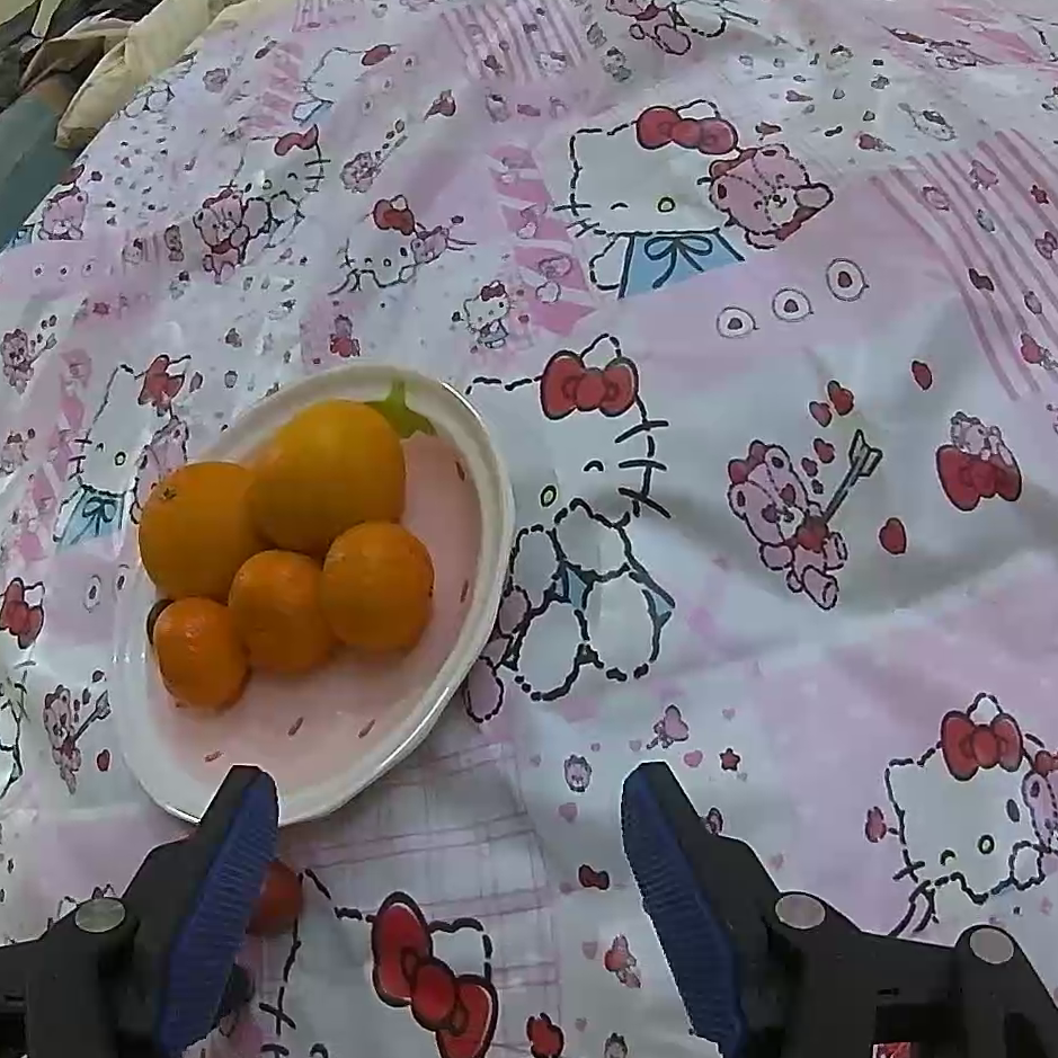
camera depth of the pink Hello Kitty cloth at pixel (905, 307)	0.175 m.
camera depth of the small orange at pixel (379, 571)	0.223 m.
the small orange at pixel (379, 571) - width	0.037 m.
